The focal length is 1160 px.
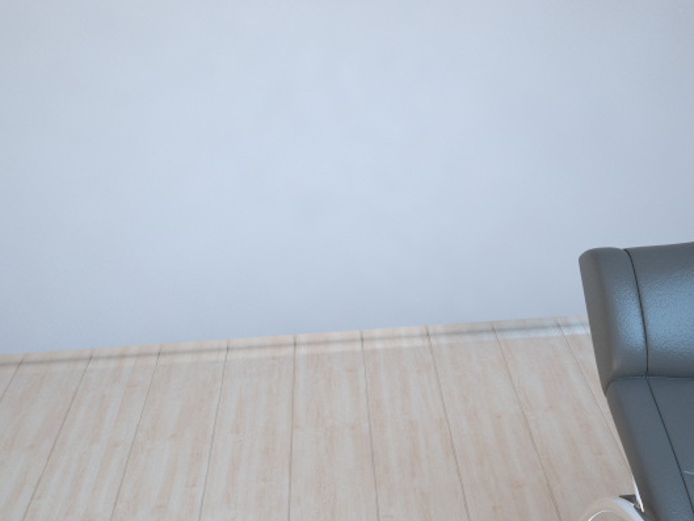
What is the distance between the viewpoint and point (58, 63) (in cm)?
399

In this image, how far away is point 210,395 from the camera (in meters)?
4.03

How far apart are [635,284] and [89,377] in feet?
7.89

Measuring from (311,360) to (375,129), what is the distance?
34.1 inches

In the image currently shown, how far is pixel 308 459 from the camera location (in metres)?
3.59

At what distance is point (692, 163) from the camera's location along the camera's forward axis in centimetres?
417

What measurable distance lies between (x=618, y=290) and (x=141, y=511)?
5.44ft

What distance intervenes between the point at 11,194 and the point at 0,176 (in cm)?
7

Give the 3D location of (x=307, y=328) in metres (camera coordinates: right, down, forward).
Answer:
(-0.14, 0.25, 4.36)

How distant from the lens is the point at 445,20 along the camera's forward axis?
396 centimetres

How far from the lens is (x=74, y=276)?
4.26 meters

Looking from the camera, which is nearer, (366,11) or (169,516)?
(169,516)

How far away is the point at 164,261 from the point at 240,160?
47 centimetres

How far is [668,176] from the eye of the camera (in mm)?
4182

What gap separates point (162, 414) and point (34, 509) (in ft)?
1.99

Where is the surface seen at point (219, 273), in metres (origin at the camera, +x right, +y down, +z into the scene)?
(-0.46, 0.05, 4.27)

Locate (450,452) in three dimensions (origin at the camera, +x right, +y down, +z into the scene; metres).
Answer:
(0.32, 0.59, 3.57)

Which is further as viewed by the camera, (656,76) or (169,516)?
(656,76)

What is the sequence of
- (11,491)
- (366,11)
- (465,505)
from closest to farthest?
(465,505) < (11,491) < (366,11)

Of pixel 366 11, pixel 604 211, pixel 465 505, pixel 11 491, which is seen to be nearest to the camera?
pixel 465 505

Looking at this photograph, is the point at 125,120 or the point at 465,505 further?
the point at 125,120

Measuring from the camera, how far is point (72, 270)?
4252mm

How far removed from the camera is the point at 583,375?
3.99 metres
